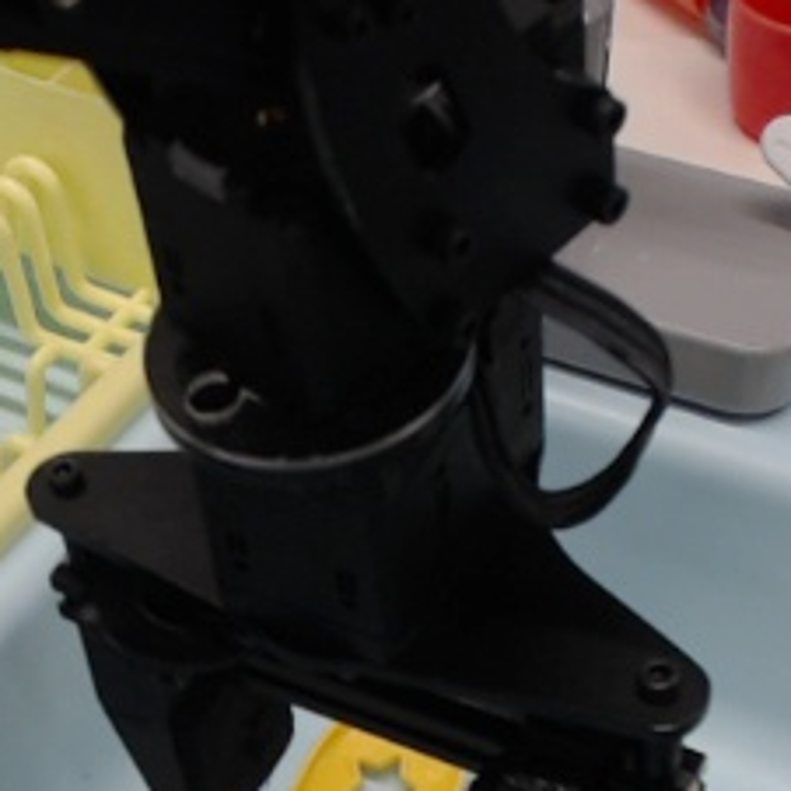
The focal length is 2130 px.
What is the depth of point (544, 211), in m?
0.23
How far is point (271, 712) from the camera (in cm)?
34.6
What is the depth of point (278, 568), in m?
0.27
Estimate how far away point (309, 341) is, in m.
0.23
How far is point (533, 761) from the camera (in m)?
0.28
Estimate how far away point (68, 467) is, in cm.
30.8
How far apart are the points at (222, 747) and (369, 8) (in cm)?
15.7
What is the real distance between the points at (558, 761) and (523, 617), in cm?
2.0
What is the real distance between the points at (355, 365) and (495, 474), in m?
0.05
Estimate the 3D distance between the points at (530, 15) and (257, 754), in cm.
14.8
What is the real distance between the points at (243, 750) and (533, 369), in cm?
8.8
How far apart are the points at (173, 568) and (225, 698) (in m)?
0.04
